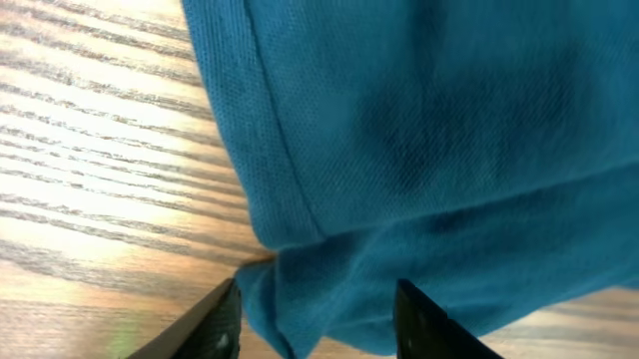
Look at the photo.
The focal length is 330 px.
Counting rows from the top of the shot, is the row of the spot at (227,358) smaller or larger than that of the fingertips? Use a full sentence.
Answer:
The row number is larger for the spot at (227,358).
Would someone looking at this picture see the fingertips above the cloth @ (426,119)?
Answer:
No.
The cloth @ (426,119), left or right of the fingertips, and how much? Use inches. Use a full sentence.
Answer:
Laterally, the cloth @ (426,119) lies away from the gripper tips by 1.1 inches right.
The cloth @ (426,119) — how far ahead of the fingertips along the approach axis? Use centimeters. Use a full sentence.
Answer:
The forward distance from the fingertips along the gripper's axis to the cloth @ (426,119) is 1.2 centimeters.
